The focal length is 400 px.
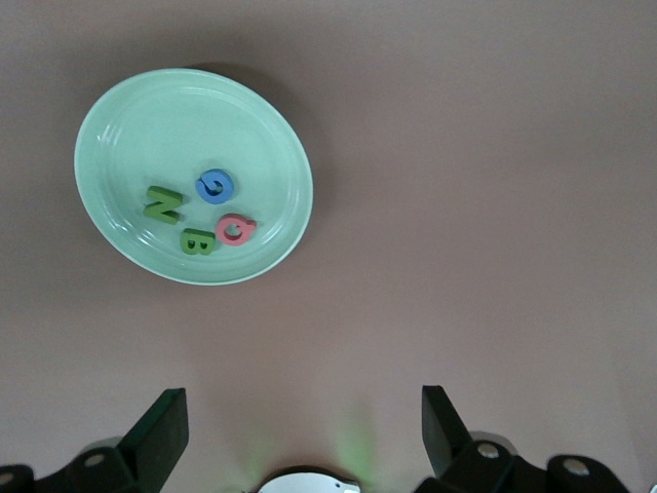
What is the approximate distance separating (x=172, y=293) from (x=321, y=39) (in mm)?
291

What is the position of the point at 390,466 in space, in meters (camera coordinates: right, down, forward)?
(0.094, 0.346, 0.624)

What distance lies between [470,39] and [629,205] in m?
0.24

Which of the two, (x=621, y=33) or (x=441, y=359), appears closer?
(x=621, y=33)

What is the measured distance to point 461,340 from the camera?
48.5 cm

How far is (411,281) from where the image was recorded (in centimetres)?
43.5

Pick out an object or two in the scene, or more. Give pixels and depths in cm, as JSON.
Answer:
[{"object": "blue letter", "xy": [216, 186], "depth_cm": 35.8}, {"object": "mint green plate", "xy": [133, 134], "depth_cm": 33.2}, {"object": "red letter", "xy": [236, 229], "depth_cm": 38.0}]

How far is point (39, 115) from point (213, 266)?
191 mm

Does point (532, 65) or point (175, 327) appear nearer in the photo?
point (532, 65)

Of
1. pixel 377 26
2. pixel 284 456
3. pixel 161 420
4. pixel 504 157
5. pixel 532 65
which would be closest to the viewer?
pixel 161 420

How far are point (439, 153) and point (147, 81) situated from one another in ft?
0.81

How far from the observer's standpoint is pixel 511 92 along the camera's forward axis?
1.097 ft

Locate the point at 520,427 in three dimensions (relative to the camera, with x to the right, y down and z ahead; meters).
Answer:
(0.283, 0.268, 0.587)

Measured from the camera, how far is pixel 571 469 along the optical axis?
9.3cm

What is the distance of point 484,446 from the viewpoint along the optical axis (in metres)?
0.10

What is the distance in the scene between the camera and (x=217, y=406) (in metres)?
0.53

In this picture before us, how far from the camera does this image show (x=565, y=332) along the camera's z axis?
48.9 cm

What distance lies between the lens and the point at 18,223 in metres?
0.37
